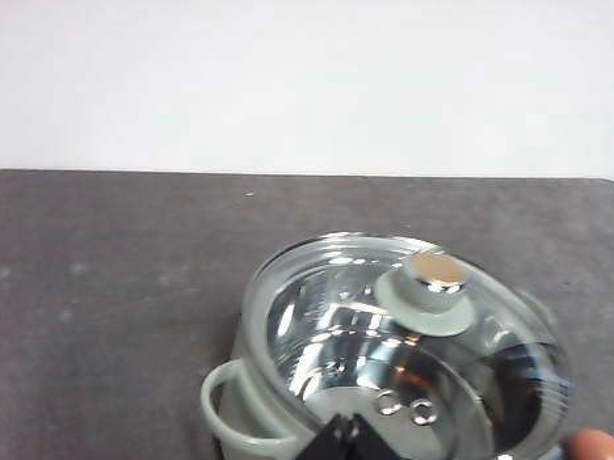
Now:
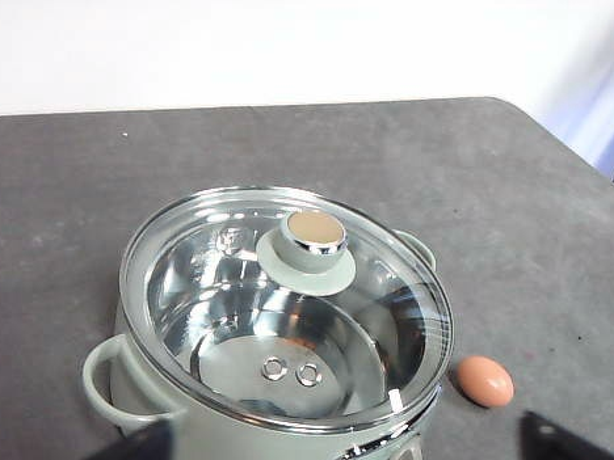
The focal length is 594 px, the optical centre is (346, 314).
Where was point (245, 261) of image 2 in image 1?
[357, 310]
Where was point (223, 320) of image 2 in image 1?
[330, 364]
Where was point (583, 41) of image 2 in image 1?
out of view
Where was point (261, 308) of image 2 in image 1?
[368, 357]
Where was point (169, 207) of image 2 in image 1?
[294, 246]
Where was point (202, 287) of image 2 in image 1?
[316, 329]
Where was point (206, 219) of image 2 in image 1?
[328, 261]
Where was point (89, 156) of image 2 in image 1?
[216, 211]
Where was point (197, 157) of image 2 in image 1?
[312, 218]
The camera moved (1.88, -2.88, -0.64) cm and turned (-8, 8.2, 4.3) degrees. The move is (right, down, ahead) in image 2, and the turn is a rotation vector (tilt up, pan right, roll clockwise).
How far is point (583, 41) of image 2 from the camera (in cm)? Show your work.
In image 1: out of view, so can't triangulate
Estimated depth: about 120.3 cm
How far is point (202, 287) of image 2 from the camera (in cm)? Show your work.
In image 1: (316, 329)
Lens distortion: small
Without the rotation = (316, 329) rotated by (8, -8.2, -4.3) degrees = (227, 251)
Shift in y = 251 - 287 = -36 px
Pixels from centre = 251 - 314 = -63 px
Depth = (focal length * move down - pixels from centre * move ahead) / shift = (594 * (-2.88) - (-63) * (-0.64)) / (-36) = (-1710.72 - 40.32) / (-36) = -1751.04 / (-36) = 48.6 cm
